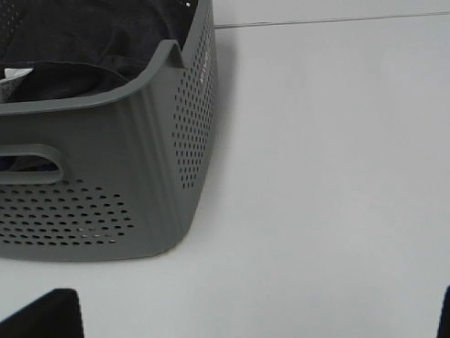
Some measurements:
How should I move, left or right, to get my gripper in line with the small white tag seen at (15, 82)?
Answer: Left
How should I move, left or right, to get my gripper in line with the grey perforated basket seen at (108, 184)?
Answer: Left
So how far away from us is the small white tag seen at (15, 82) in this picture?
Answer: 397mm
